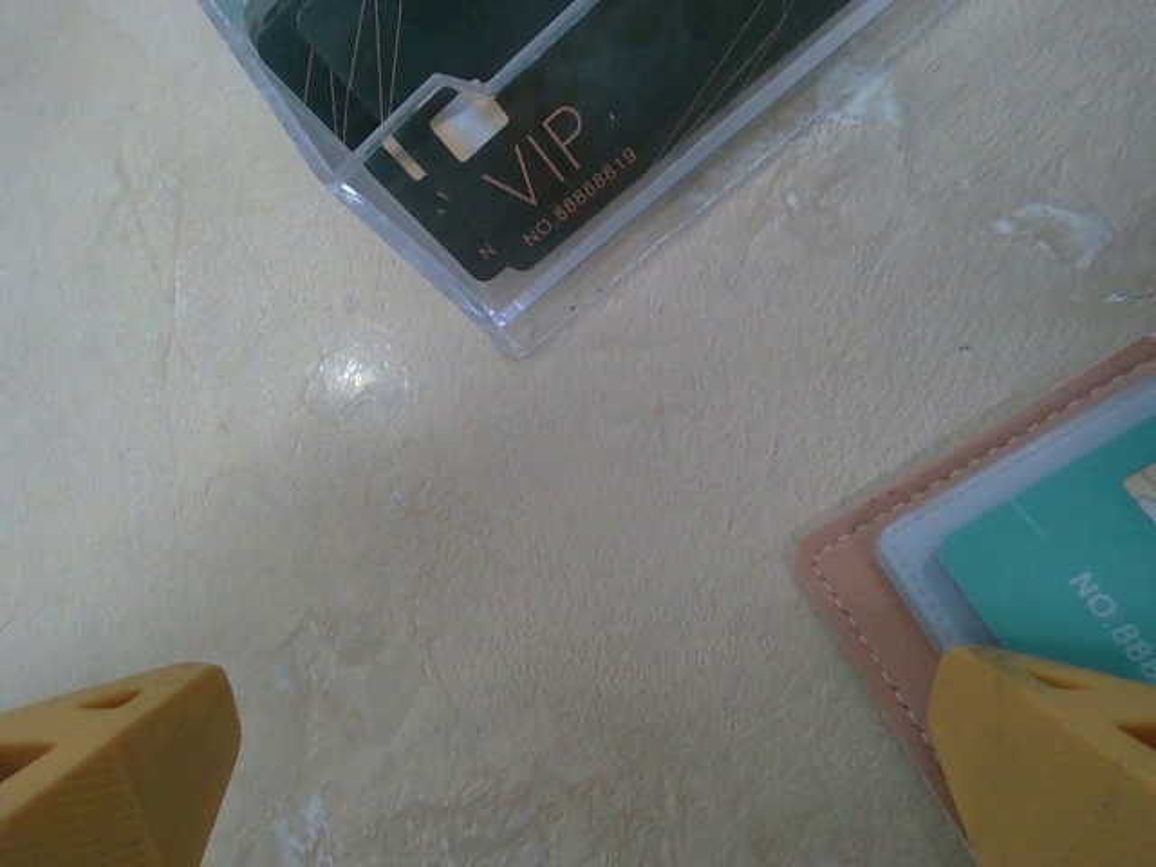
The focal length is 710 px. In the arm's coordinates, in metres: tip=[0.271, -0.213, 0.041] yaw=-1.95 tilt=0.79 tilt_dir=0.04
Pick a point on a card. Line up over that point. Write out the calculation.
Card: at (1057, 560)
Where the gripper would land: (637, 670)
Offset right in the image ≈ 0.061 m
Offset up in the image ≈ 0.017 m
Image right, in the arm's axes = (cos(yaw), sin(yaw)) = (cos(-1.95), sin(-1.95)) = (-0.370, -0.929)
Image up, in the arm's axes = (-sin(yaw), cos(yaw)) = (0.929, -0.370)
Move = offset right * image right + offset up * image up = 0.061 * (-0.370, -0.929) + 0.017 * (0.929, -0.370) = (-0.007, -0.063) m
Target = tip + move = (0.271, -0.213) + (-0.007, -0.063) = (0.264, -0.276) m
Distance to move = sqrt((-0.007)^2 + (-0.063)^2) = 0.063 m
Lined up to begin with (within 0.02 m)? 0.063 >= 0.02, so no
